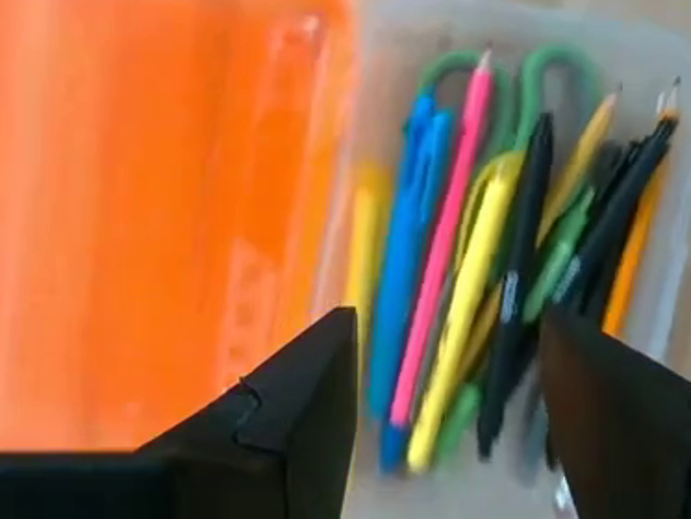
[request] Compute the depth of the orange lid located at (125, 177) in camera coordinates. [cm] Round it. Reply in plain English.
[reply] I'd estimate 26cm.
[request] Compute the depth of the green scissor handles located at (530, 82) in camera coordinates. [cm] Round it. Reply in plain English.
[reply] I'd estimate 23cm.
[request] Compute the depth of pixel (317, 460) in camera coordinates. [cm] Round it. Reply in plain English.
[reply] I'd estimate 8cm.
[request] Compute the depth of pixel (273, 6) in camera coordinates. [cm] Round it. Reply in plain English.
[reply] I'd estimate 24cm.
